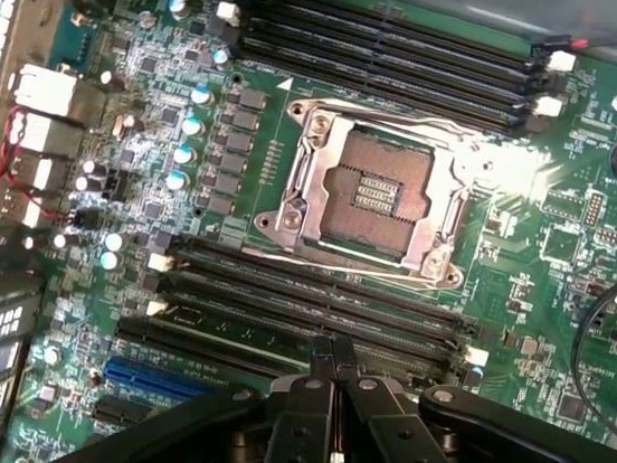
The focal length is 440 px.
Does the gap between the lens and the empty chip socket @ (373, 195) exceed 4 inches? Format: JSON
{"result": true}

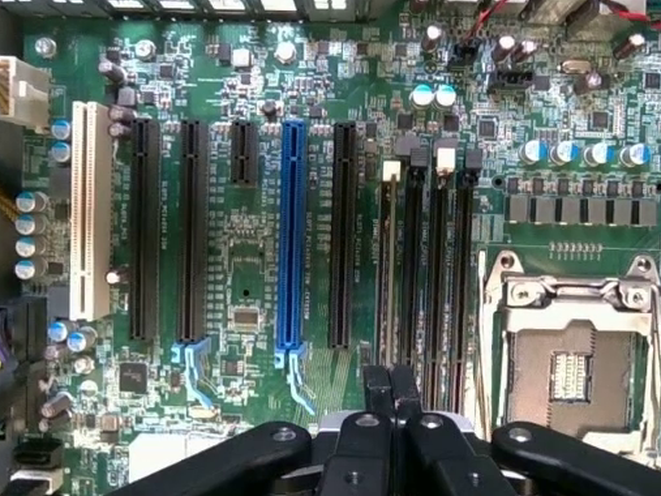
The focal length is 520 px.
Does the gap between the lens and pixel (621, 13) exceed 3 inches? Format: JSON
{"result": true}

